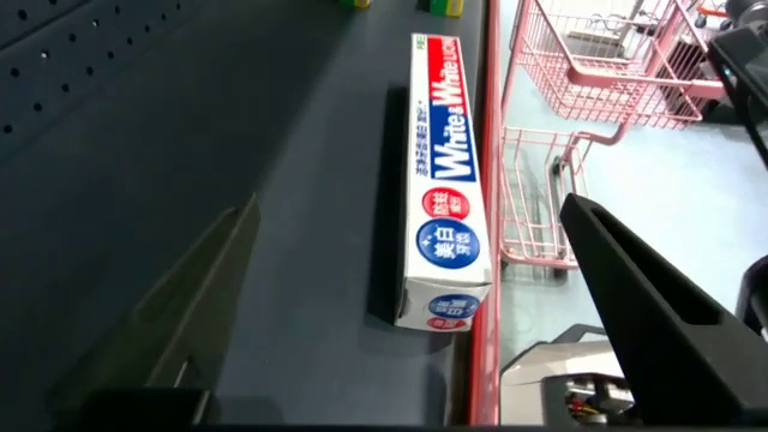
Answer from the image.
The true width of the toothpaste box at (447, 258) is 3.6 centimeters.
Measured from the camera, the toothpaste box at (447, 258) is 16.3 centimeters away.
